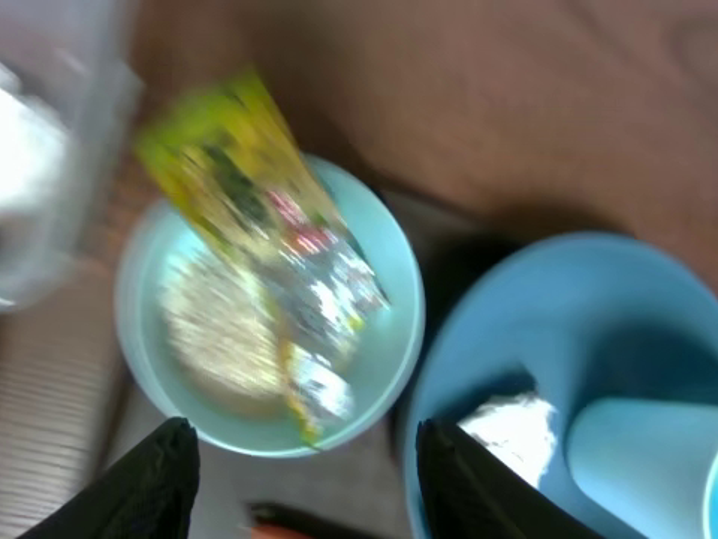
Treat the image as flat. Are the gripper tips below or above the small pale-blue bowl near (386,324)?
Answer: Below.
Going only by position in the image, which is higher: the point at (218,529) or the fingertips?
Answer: The fingertips.
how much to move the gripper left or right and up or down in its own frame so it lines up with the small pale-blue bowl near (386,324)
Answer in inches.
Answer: Right by 1.5in / down by 1.8in.
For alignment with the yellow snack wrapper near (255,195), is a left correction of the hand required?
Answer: Yes.
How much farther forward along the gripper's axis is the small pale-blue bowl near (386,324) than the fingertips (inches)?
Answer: 4.6in.
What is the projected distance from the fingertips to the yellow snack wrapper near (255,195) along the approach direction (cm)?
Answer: 10.9cm.
